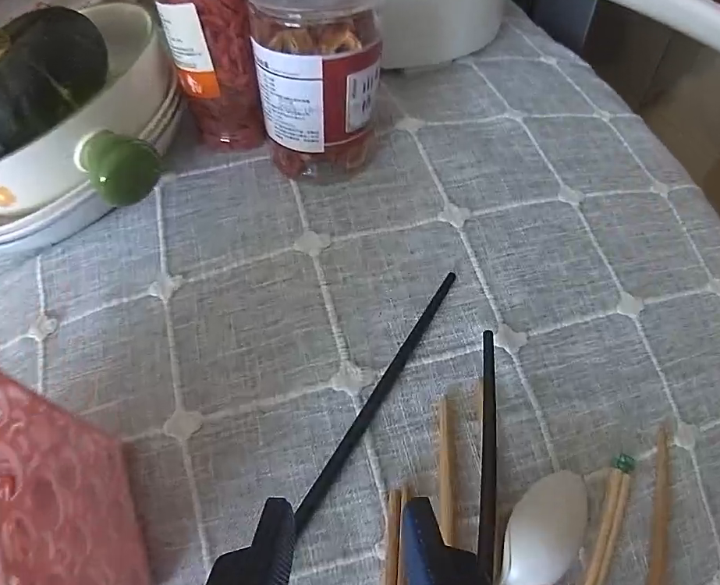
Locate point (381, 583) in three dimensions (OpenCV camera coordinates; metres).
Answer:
(0.009, 0.107, 0.154)

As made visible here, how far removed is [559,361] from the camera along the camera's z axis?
0.666 feet

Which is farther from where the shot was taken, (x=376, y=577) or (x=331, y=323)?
(x=331, y=323)

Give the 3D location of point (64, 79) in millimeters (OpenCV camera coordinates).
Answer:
(-145, -116, 193)

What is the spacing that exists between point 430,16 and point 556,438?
0.823ft

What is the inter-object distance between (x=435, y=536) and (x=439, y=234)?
0.17m

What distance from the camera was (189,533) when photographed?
0.16m

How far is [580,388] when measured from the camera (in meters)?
0.20

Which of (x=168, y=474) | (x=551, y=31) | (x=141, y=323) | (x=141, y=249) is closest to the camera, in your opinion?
(x=168, y=474)

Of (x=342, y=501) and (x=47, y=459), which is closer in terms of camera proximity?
(x=47, y=459)

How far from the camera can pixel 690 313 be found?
217 millimetres

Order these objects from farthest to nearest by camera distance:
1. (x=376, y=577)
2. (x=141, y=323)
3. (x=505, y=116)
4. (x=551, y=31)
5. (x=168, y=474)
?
(x=551, y=31)
(x=505, y=116)
(x=141, y=323)
(x=168, y=474)
(x=376, y=577)

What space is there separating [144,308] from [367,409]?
0.386ft

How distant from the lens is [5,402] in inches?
4.03

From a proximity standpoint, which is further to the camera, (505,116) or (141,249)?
(505,116)

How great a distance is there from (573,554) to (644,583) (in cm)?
4.4

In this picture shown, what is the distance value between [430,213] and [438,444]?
11.9 cm

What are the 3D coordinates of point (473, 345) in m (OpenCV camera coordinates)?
(0.050, 0.023, 0.207)

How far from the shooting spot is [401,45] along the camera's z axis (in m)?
0.28

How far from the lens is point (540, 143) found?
0.28m

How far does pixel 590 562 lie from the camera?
6.07 inches

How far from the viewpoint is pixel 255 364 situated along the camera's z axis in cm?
20.2

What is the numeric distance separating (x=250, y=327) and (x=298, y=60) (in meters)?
0.12
